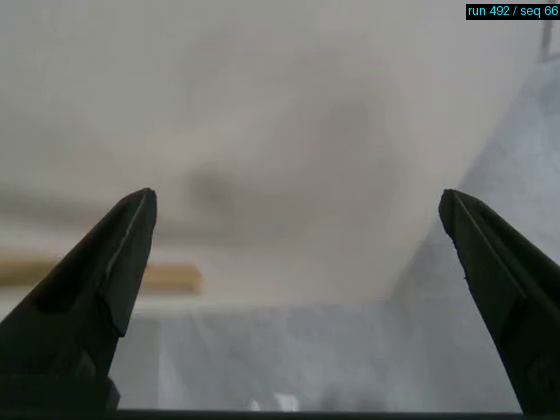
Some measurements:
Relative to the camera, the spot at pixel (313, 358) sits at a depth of 28.8 inches.
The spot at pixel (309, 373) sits 28.8 inches from the camera.
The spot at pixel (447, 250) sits 25.3 inches from the camera.
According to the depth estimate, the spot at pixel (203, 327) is 34.9 inches from the camera.
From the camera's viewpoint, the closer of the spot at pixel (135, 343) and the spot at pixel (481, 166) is the spot at pixel (481, 166).
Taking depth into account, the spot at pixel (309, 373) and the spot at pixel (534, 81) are 25.6 inches apart.
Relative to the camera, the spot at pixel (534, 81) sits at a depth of 25.2 inches.
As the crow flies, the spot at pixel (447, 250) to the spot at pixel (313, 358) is 12.6 inches.
